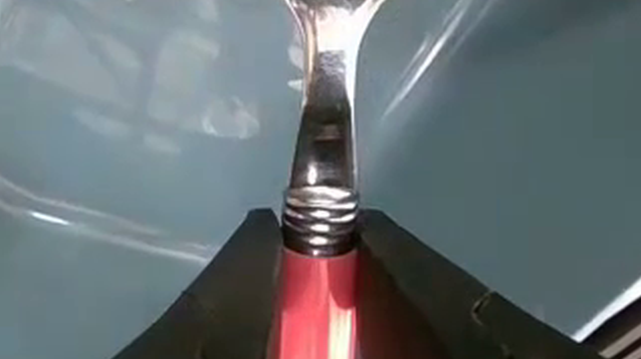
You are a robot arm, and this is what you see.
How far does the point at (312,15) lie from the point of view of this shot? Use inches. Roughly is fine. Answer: 4 in
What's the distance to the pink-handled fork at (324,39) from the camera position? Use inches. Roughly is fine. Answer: 4 in
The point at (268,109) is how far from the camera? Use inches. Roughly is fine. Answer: 7 in
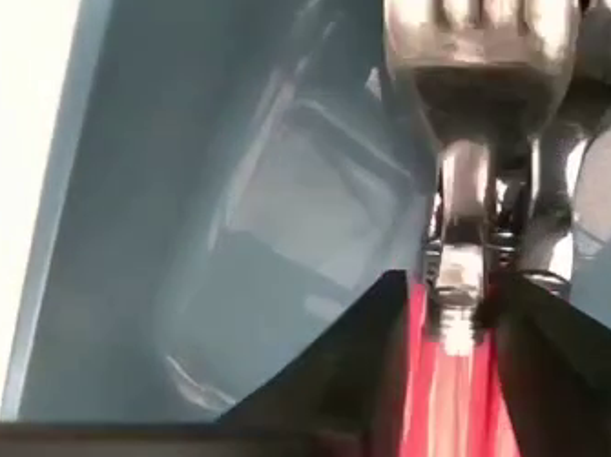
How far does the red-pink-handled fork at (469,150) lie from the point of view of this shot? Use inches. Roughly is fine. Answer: 4 in
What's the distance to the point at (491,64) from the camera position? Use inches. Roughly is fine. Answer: 3 in
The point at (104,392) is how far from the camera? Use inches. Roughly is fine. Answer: 8 in
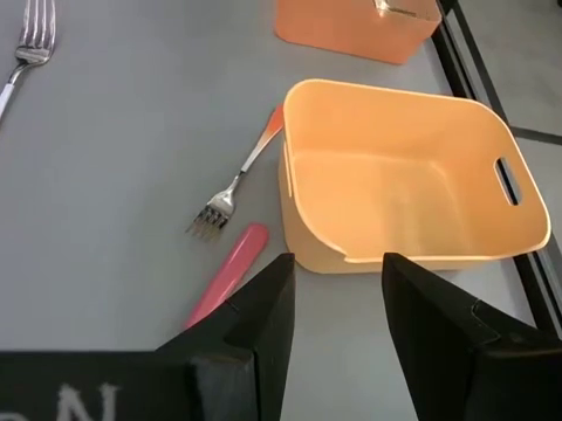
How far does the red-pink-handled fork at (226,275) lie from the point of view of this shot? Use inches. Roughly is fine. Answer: 11 in
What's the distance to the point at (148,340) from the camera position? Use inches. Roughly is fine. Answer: 10 in
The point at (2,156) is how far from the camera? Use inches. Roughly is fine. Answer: 12 in
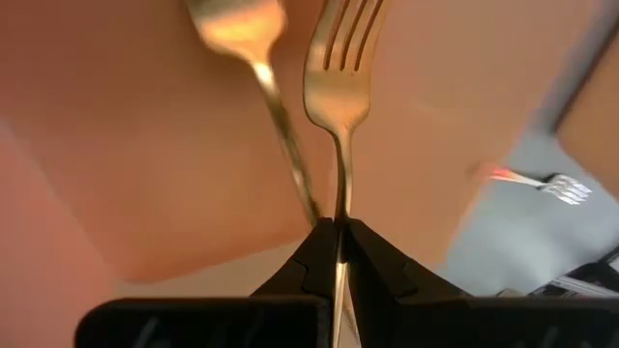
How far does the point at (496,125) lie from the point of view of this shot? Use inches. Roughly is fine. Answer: 7 in
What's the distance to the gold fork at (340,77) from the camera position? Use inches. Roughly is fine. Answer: 4 in
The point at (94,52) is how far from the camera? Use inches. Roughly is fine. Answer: 3 in
